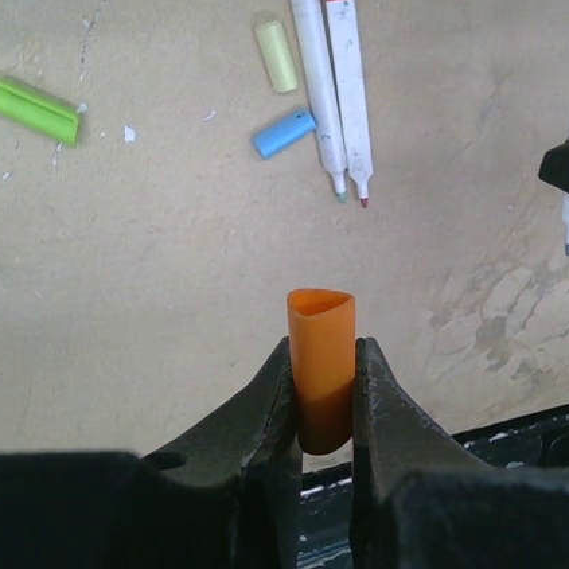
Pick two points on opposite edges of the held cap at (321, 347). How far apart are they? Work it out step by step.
True size ≈ 3.1 cm
Opposite edges: (321, 289), (321, 455)
Apparent size = 455 − 289 = 166 px
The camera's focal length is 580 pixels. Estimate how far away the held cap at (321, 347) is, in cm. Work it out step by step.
Distance from the camera = focal length × true size ÷ apparent size = 580 × 3.1 ÷ 166 = 10.8 cm
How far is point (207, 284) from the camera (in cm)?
30.4
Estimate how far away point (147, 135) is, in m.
0.262
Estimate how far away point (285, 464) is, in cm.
8.9
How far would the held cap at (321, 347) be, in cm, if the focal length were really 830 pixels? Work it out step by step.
Distance from the camera = focal length × true size ÷ apparent size = 830 × 3.1 ÷ 166 = 15.5 cm
